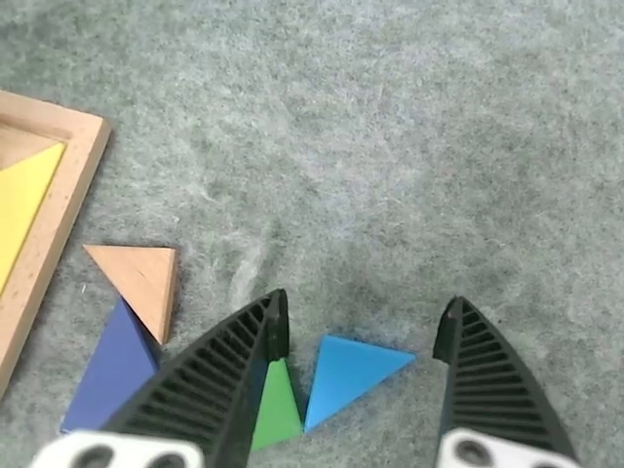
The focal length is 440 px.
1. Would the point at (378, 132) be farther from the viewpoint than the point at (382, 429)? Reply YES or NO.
YES
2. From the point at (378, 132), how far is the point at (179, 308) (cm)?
Approximately 11.5 cm.
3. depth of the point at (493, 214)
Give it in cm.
The camera is 19.3 cm from the point at (493, 214).
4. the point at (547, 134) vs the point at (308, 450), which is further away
Farther: the point at (547, 134)
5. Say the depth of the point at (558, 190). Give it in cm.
The camera is 19.7 cm from the point at (558, 190).
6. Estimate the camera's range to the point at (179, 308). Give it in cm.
Roughly 17.8 cm from the viewpoint.
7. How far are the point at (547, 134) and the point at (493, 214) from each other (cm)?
Approximately 4.8 cm.
